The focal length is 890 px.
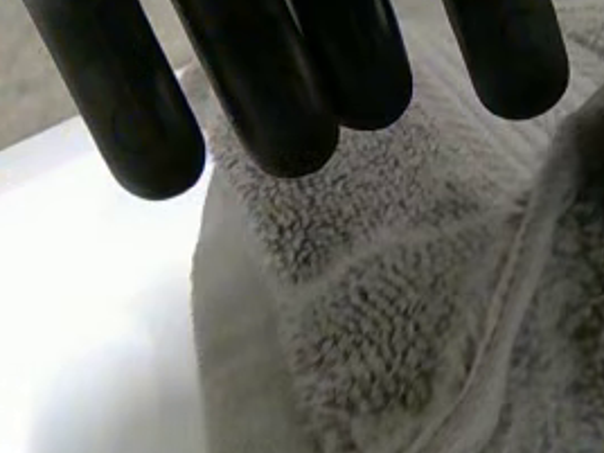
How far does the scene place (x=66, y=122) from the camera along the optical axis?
57.4 cm

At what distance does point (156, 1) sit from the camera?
1.894 feet

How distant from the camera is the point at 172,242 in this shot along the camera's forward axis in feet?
1.27

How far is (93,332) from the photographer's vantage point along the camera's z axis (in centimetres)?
35.3

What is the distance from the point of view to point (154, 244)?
39.3 centimetres

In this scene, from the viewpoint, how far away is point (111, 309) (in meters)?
0.36

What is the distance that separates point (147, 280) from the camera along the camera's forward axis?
0.37 meters

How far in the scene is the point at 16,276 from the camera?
0.42 metres

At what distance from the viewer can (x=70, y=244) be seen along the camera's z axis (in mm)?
423
